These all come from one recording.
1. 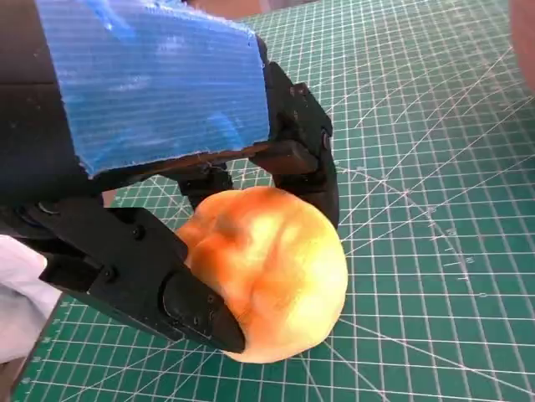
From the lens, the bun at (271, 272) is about twelve centimetres away.
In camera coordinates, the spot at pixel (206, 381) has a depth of fourteen centimetres.
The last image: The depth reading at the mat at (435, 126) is twenty centimetres.
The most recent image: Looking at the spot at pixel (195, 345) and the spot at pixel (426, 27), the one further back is the spot at pixel (426, 27).
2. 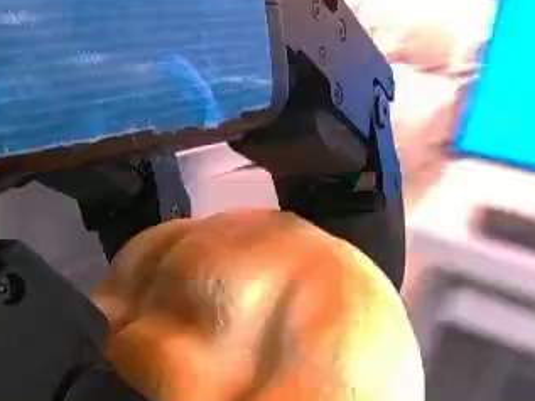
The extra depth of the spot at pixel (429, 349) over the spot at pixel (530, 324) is sixteen centimetres.
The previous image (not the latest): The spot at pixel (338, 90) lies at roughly twenty-five centimetres from the camera.
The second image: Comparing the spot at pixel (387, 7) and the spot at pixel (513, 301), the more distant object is the spot at pixel (387, 7).
